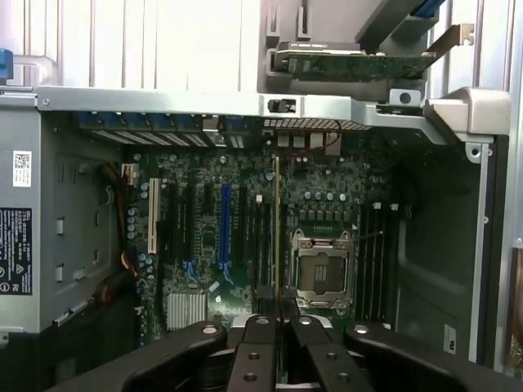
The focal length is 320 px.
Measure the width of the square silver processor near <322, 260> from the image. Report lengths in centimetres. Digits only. 7.3
